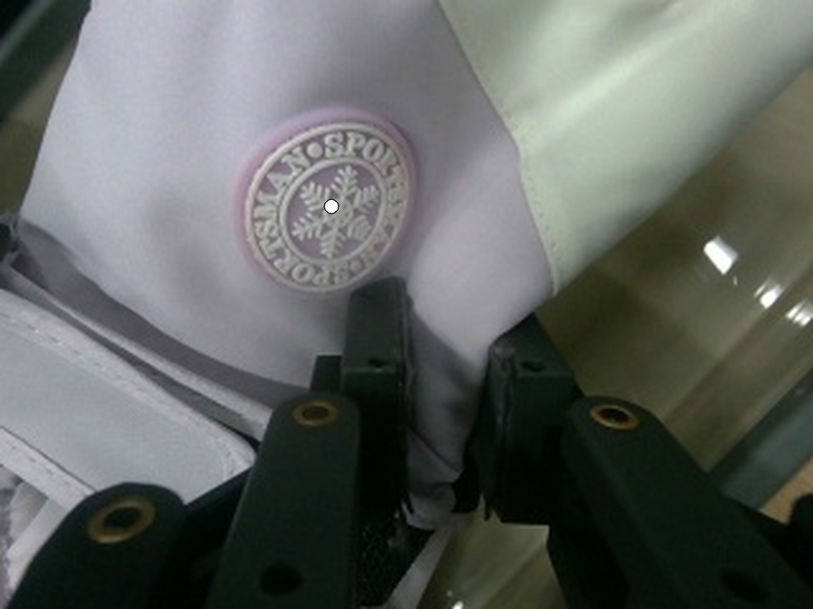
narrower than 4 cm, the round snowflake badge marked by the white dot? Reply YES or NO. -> YES.
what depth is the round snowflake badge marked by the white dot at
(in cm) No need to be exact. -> The depth is 8 cm.
